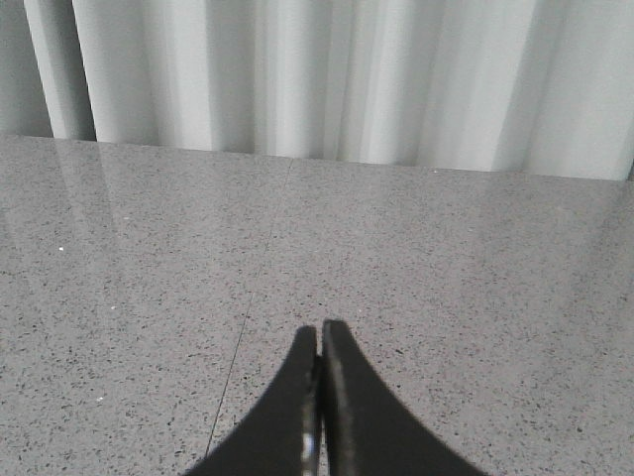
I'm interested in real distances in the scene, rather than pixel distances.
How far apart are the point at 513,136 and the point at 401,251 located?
29.3 centimetres

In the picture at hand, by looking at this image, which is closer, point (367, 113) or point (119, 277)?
point (119, 277)

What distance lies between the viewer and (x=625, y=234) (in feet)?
1.81

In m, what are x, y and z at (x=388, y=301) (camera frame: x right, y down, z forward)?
(0.066, 0.066, 0.428)

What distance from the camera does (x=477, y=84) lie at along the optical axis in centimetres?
64.3

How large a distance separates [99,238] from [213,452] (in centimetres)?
46.6

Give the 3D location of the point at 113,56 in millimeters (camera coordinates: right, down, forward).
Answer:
(-262, -223, 644)

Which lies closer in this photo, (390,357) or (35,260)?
(390,357)

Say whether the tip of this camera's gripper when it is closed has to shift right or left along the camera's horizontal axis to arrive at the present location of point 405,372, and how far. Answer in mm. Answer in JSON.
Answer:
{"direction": "right", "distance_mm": 64}

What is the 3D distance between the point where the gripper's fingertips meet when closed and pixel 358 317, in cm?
29.6

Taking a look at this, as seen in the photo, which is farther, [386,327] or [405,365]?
[386,327]

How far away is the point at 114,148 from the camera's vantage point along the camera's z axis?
0.68m

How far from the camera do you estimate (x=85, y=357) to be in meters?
0.36

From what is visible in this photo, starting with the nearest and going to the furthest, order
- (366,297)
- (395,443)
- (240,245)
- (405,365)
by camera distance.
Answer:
(395,443), (405,365), (366,297), (240,245)

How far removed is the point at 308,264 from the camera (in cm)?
46.9

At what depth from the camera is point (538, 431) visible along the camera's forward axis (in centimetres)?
32.3

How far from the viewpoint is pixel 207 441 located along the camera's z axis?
30.3cm

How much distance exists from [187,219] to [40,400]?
0.24 m

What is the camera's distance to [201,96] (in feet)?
2.12

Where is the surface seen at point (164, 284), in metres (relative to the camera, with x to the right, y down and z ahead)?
(-0.131, 0.051, 0.432)

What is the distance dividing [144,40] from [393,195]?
15.27 inches

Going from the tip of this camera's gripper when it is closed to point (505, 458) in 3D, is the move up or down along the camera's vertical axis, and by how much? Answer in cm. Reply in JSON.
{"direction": "down", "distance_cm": 11.2}

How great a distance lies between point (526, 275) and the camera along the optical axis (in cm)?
47.4

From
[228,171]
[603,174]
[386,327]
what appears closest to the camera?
[386,327]

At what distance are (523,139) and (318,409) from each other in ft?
2.25

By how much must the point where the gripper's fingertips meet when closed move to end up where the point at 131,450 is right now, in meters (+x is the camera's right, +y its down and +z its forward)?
(-0.112, 0.102, 0.179)

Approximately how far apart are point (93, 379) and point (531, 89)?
0.60 meters
